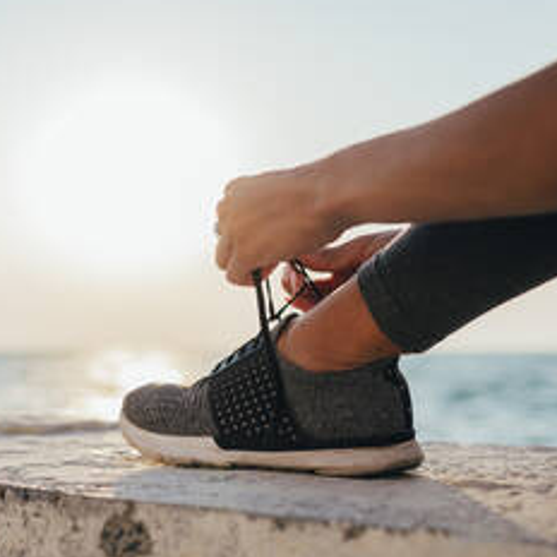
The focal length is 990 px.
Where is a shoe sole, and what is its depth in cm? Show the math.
Pixel: (272, 459)
Edges: (126, 440), (418, 464)
Size in the image = √((418 - 126)² + (464 - 440)²) = 293 px
True size ≈ 25.9 cm
Depth = focal length × true size / size in the image = 990 × 25.9 / 293 = 87.5 cm
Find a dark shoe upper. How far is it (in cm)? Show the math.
Pixel: (306, 399)
Edges: (123, 409), (409, 404)
Size in the image = √((409 - 123)² + (409 - 404)²) = 286 px
True size ≈ 25.2 cm
Depth = focal length × true size / size in the image = 990 × 25.2 / 286 = 87.2 cm
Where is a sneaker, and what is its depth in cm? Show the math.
Pixel: (277, 414)
Edges: (121, 409), (411, 416)
Size in the image = √((411 - 121)² + (416 - 409)²) = 290 px
True size ≈ 25.9 cm
Depth = focal length × true size / size in the image = 990 × 25.9 / 290 = 88.4 cm
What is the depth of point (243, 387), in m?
0.90
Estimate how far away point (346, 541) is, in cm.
65.9
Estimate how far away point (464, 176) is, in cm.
65.6
